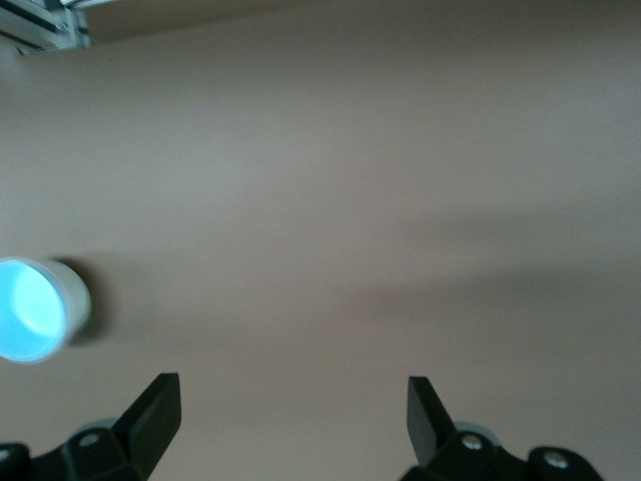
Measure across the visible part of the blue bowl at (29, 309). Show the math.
Real size ≈ 11.5 cm
Edge pixels: (46, 261), (46, 358)
Size in the image = 358 - 261 = 97 px
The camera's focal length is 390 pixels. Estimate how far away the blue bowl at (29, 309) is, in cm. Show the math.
Depth = focal length · real size / size in the image = 390 · 11.5 / 97 = 46.2 cm
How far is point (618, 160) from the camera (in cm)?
40.4
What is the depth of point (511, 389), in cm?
45.2
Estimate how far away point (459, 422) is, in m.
0.459
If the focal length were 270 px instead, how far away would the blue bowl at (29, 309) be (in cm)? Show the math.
Depth = focal length · real size / size in the image = 270 · 11.5 / 97 = 32.0 cm
